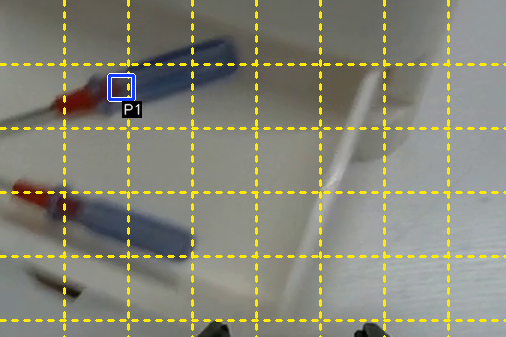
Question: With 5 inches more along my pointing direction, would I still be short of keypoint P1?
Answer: Yes.

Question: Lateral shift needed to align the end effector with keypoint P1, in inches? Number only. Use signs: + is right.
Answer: -4

